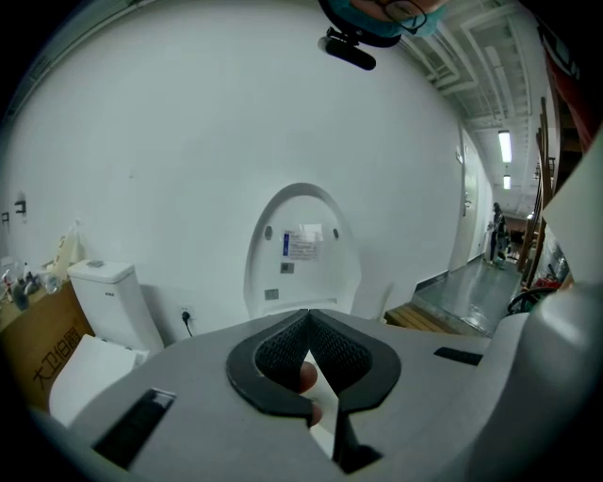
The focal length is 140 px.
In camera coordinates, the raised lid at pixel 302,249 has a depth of 20.8 inches.
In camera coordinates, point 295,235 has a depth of 20.4 inches.
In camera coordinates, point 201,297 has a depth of 20.8 inches.
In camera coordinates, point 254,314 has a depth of 17.6 inches.
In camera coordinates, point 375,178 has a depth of 25.7 inches.
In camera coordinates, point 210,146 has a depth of 16.4 inches.
